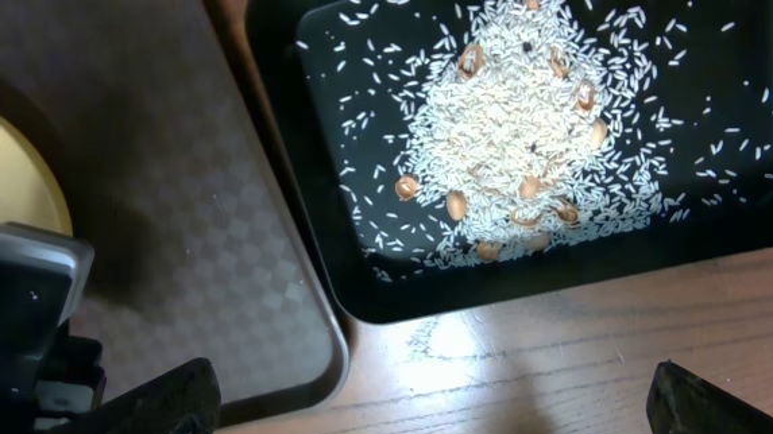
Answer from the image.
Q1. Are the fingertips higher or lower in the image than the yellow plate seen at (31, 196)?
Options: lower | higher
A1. lower

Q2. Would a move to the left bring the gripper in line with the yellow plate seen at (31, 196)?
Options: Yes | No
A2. Yes

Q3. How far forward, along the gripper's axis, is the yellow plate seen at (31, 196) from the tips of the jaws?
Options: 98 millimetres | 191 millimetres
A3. 191 millimetres

